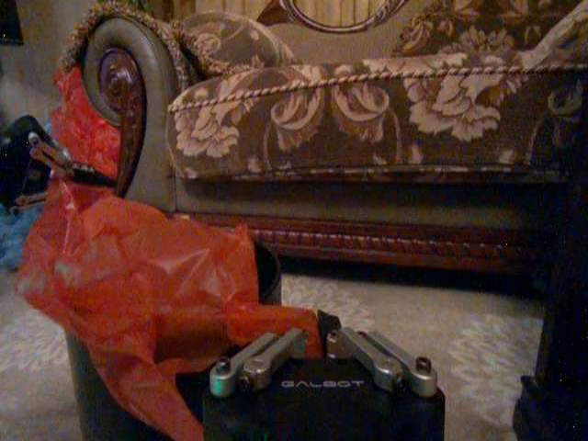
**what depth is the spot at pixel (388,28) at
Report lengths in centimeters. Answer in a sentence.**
The distance between the lens and the spot at pixel (388,28) is 149.7 centimeters.

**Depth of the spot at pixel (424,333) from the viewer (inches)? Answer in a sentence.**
The z-distance from the camera to the spot at pixel (424,333) is 27.6 inches.

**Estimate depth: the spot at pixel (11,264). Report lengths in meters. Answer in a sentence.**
Looking through the camera, the spot at pixel (11,264) is about 1.032 meters away.

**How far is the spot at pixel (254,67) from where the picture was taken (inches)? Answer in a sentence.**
Seen from the camera, the spot at pixel (254,67) lies at a depth of 36.0 inches.

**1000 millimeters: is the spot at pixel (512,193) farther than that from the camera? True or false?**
False.

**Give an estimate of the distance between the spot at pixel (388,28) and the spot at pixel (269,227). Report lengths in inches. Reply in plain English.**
Straight-line distance, the spot at pixel (388,28) to the spot at pixel (269,227): 43.7 inches.

